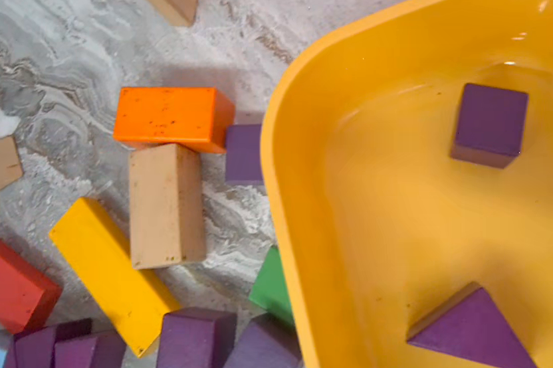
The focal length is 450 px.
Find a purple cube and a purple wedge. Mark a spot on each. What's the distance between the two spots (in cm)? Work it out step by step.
Purple cube: pixel (490, 125), depth ≈ 20.7 cm
Purple wedge: pixel (478, 336), depth ≈ 19.2 cm
Difference in the image plane ≈ 8.6 cm
Depth difference = 20.7 − 19.2 = 1.5 cm
Total distance = √(difference in the image plane² + depth difference²) = √(8.6² + 1.5²) = 8.7 cm
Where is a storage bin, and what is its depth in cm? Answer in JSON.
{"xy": [286, 184], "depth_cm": 19.7}
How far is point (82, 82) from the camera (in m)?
0.297
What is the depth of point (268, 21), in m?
0.277
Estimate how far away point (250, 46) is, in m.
0.276
